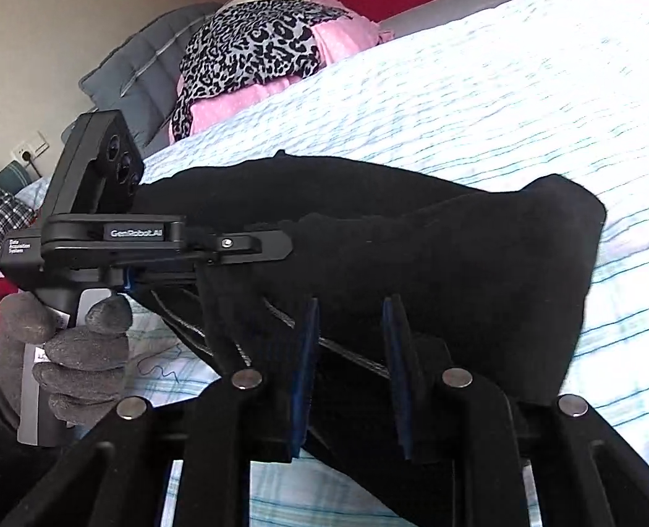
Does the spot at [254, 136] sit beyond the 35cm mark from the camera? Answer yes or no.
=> yes
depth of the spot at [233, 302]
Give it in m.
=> around 0.206m
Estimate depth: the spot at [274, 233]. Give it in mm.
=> around 225mm
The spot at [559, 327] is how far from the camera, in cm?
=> around 13.6cm
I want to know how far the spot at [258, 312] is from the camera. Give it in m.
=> around 0.200m
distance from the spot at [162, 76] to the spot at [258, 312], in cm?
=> around 183.2cm
